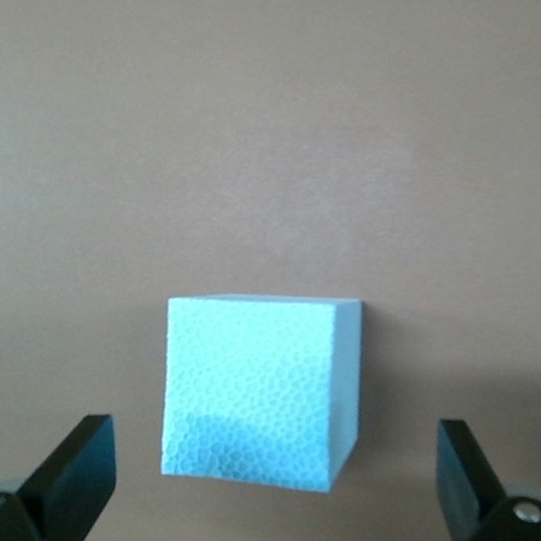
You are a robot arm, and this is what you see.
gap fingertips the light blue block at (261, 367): 2.5 centimeters.
